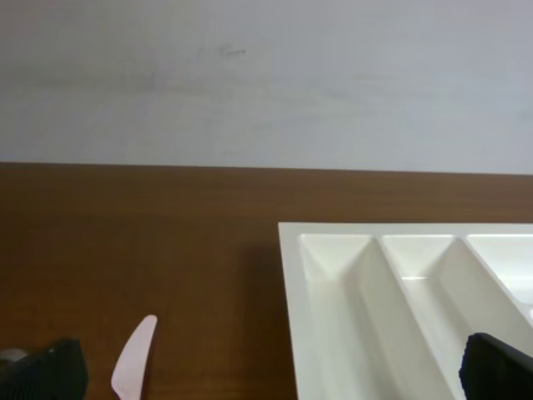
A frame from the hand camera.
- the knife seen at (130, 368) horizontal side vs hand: left
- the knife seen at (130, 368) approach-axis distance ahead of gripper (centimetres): 13.6
